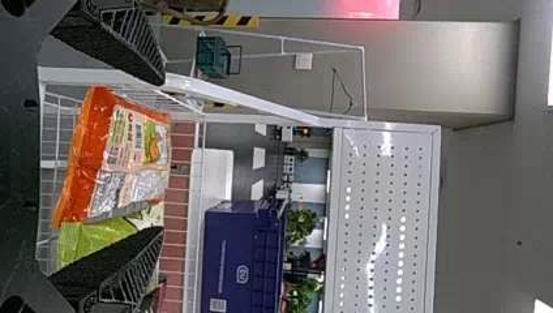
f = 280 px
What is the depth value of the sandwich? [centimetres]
not in frame
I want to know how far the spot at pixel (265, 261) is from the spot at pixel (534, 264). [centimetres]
180
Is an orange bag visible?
yes
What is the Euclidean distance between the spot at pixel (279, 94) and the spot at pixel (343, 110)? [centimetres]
50
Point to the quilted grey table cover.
no quilted grey table cover in this image
